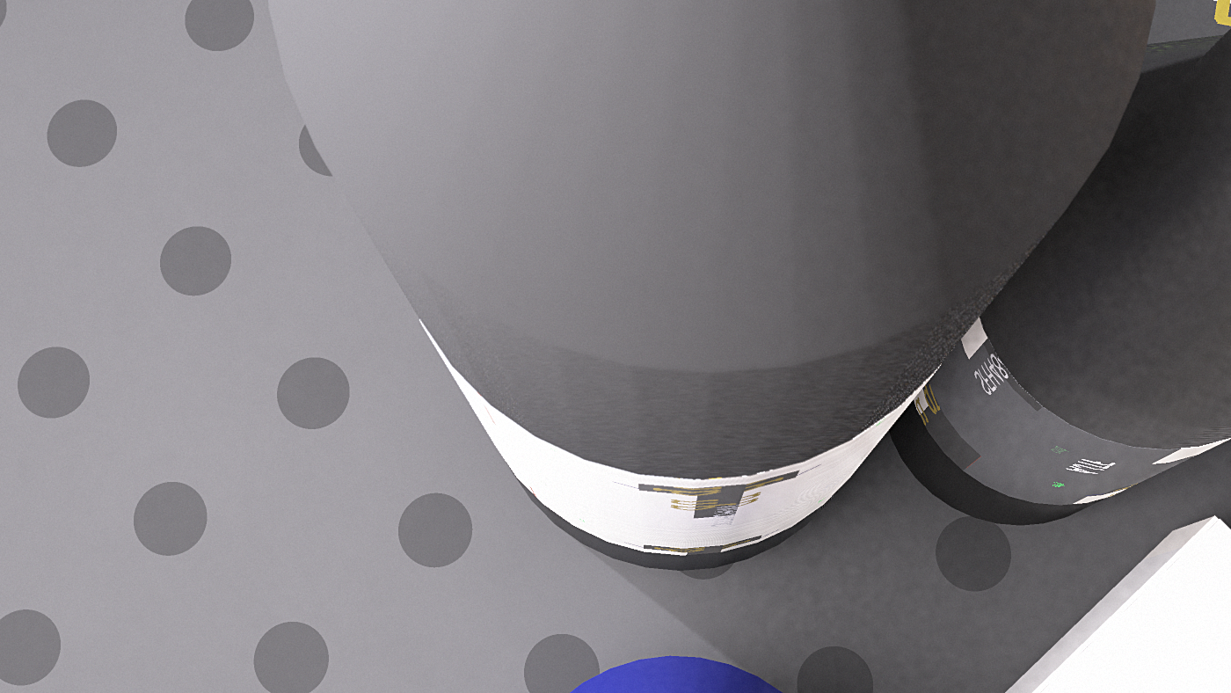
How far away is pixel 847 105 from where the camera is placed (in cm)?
13.9

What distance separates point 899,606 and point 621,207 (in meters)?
0.257

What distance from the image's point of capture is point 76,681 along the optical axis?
0.389 m

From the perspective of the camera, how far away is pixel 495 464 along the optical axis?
39.6cm

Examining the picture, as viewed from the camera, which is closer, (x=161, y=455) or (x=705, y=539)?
(x=705, y=539)

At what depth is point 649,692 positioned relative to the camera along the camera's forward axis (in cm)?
27.7

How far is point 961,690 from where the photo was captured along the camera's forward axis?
384mm

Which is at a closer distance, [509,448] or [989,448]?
[509,448]

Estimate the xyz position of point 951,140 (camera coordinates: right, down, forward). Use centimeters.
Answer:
(2.9, -1.7, 14.8)

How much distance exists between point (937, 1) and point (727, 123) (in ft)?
0.062

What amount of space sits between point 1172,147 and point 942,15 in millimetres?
95

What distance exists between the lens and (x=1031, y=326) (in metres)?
0.259

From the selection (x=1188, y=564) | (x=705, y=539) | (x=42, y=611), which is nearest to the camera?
(x=705, y=539)

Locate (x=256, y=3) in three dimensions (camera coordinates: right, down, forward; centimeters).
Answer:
(-8.7, -8.3, 42.1)

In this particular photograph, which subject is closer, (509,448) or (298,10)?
(298,10)

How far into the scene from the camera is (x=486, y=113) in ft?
0.480

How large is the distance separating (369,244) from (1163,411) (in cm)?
20.9

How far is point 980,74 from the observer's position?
0.145m

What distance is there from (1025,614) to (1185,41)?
17.4cm

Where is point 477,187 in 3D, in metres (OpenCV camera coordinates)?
(-0.012, -0.014, 0.153)

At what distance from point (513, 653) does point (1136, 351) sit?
18.4 cm

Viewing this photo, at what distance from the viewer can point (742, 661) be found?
0.386m

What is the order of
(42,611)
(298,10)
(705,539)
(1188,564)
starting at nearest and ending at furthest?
(298,10) < (705,539) < (1188,564) < (42,611)
